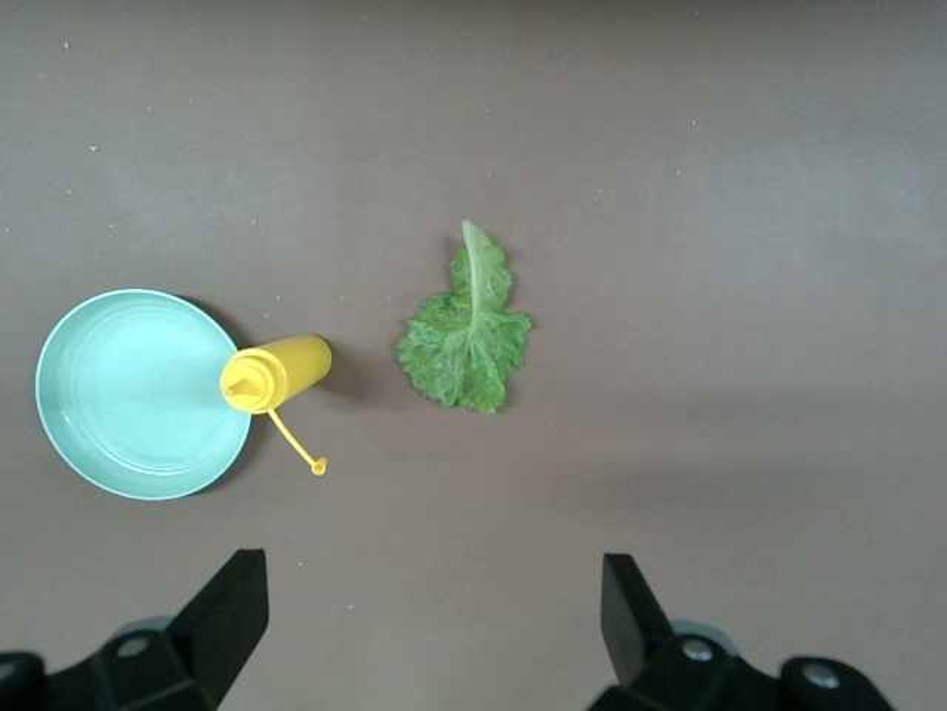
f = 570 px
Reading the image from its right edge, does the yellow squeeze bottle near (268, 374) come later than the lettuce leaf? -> yes
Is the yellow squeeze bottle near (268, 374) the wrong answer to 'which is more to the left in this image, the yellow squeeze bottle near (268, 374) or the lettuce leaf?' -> no
